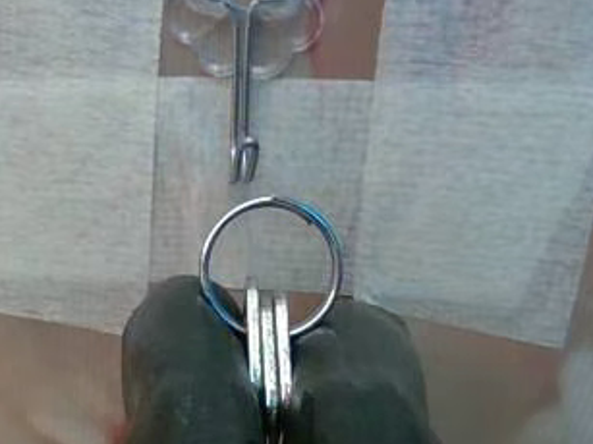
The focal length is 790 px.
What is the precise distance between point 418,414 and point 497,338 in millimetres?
36

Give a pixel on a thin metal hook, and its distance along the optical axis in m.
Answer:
[244, 95], 0.108 m

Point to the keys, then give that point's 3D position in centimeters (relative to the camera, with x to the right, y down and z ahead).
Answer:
[267, 350], at (-0.4, 1.8, 10.5)

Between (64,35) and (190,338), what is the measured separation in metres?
0.045

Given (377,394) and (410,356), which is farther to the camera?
(410,356)

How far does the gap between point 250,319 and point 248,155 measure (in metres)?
0.023

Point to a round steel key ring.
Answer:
[271, 263]

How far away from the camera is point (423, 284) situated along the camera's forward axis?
0.115 meters

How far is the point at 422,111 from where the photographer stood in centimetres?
10.9

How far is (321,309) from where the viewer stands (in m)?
0.111

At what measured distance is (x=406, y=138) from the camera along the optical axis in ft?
0.359

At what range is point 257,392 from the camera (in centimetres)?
9.7

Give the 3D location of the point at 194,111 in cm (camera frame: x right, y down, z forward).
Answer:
(-1.5, -1.5, 10.9)

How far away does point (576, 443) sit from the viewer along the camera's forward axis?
12.4cm

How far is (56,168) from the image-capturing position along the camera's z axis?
11.2 cm

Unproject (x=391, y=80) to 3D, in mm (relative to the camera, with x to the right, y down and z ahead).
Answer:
(12, -19, 108)

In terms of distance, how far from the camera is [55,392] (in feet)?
0.413

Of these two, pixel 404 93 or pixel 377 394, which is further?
pixel 404 93

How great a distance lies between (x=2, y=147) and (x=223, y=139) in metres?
0.033
